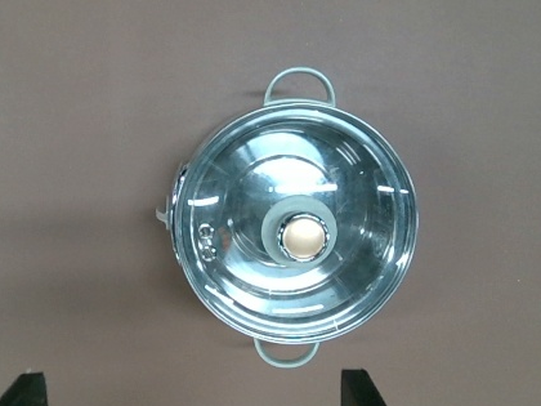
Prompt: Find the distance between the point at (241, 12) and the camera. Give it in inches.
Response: Approximately 23.3 in.

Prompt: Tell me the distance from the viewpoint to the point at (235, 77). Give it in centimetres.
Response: The point at (235, 77) sits about 60.2 cm away.

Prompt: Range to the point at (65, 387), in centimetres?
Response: It's 63.0 cm away.

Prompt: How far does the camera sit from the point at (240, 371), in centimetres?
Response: I'd estimate 64.9 cm.

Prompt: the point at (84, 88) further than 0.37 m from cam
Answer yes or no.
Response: yes

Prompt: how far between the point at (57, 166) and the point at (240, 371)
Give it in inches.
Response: Somewhere around 13.8 in.

